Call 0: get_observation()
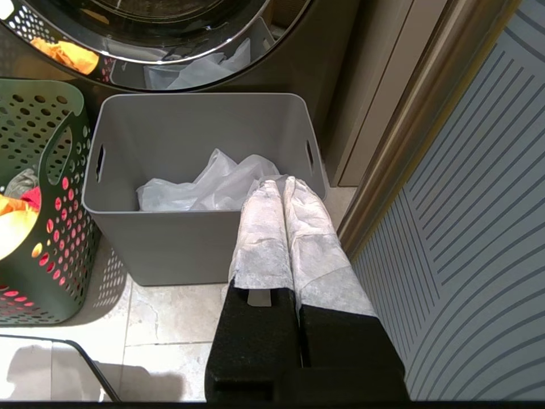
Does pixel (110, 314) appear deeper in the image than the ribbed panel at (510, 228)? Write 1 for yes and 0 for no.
1
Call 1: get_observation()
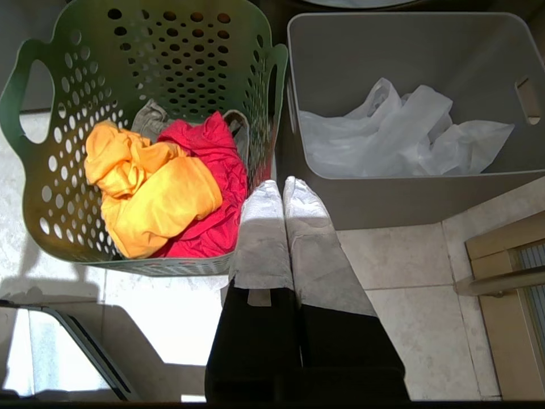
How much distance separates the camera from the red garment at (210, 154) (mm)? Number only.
603
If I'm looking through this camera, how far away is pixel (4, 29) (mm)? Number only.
531
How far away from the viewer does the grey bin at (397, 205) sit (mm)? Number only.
582
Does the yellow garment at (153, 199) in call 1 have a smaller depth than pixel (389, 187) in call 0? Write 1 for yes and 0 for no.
0
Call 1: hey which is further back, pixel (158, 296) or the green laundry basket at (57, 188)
pixel (158, 296)
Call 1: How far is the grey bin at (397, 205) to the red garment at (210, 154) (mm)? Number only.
306
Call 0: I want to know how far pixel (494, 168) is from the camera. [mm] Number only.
274
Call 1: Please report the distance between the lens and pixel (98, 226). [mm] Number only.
555
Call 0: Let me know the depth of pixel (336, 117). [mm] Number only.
800
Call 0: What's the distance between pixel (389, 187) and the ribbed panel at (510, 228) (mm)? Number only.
86
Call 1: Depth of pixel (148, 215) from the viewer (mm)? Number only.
525
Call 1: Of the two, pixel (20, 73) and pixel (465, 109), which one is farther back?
pixel (465, 109)
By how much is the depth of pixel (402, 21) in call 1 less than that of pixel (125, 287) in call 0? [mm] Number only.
188
